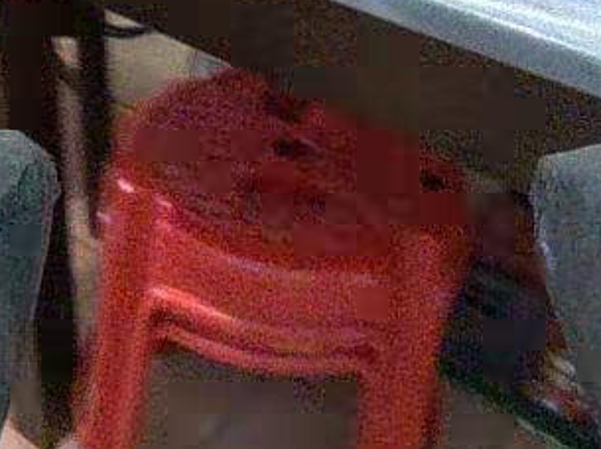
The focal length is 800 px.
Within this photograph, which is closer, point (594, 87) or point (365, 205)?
point (594, 87)

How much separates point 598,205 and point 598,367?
0.018 meters

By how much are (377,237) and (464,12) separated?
0.311m

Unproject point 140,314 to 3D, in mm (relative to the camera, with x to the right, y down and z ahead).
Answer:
(-124, 69, 622)

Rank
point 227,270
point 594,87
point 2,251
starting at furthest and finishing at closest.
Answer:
1. point 227,270
2. point 594,87
3. point 2,251

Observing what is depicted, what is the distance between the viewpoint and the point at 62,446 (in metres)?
0.938

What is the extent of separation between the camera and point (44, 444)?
0.925m

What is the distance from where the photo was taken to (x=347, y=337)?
24.05 inches

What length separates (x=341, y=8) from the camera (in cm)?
38.3

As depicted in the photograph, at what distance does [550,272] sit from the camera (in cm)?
10.4

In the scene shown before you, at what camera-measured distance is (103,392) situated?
70.9cm

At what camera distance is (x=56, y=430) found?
3.031 feet

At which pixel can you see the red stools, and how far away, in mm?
[272, 280], 576 mm

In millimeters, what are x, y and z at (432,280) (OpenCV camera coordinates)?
(97, 40, 607)

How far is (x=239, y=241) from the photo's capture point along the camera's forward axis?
1.925ft

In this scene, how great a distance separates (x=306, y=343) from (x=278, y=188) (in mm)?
121

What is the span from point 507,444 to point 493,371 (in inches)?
3.45
